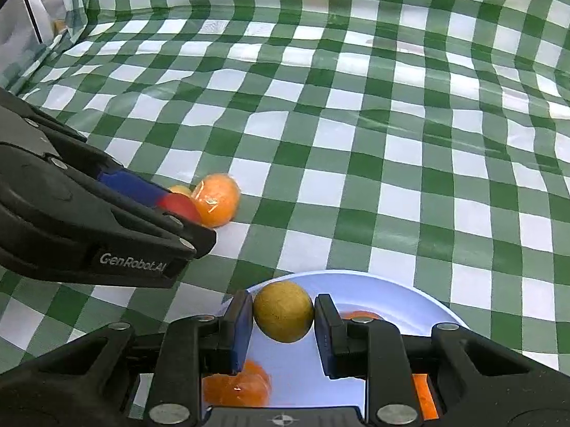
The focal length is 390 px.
Sliding the dull yellow-green round fruit at (282,306) over to the orange fruit at (216,194) would move it in the image in this vertical direction: up.
Looking at the image, the orange fruit at (216,194) is positioned relative to the plate at (300,383) in this vertical direction: up.
Relative to the dull yellow-green round fruit at (282,306), the plate at (300,383) in camera depth is farther.
toward the dull yellow-green round fruit at (282,306), the camera-relative depth direction for the orange fruit at (216,194): closer
